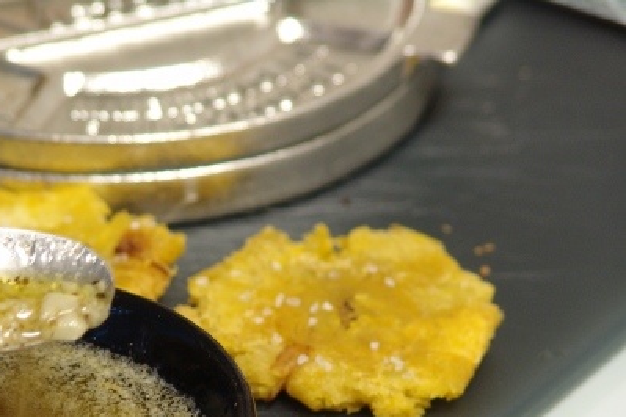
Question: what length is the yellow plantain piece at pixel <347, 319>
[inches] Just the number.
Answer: 3.1

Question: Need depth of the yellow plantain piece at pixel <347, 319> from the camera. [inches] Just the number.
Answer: 20.9

